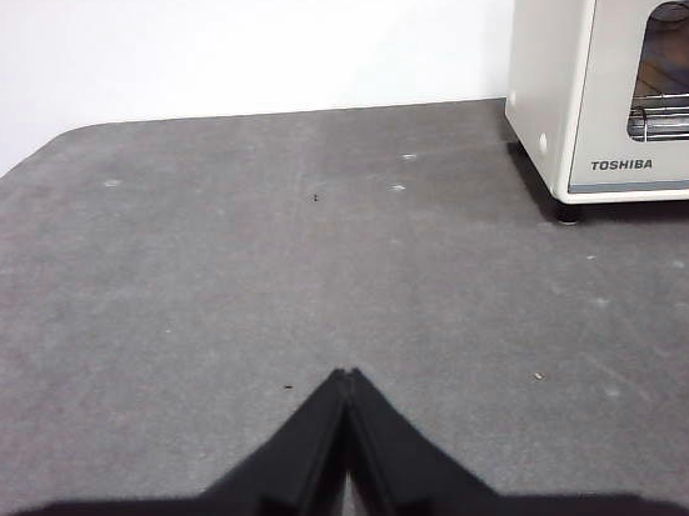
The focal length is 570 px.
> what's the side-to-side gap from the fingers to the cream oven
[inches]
7 to the right
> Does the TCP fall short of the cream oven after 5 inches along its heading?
yep
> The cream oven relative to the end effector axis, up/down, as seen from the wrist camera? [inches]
2 up
